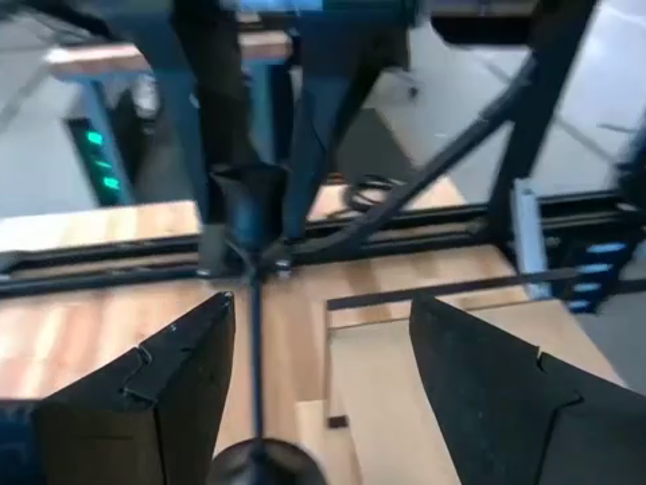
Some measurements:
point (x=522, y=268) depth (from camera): 595 millimeters
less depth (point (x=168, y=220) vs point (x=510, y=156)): point (x=510, y=156)
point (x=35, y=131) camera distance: 2971 millimeters
